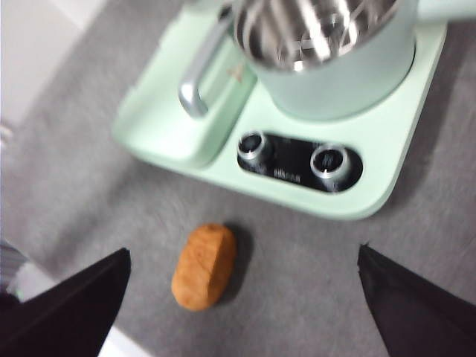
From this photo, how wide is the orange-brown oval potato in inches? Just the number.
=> 2.3
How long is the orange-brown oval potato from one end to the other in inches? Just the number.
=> 3.6
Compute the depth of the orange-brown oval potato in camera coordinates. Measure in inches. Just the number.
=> 13.4
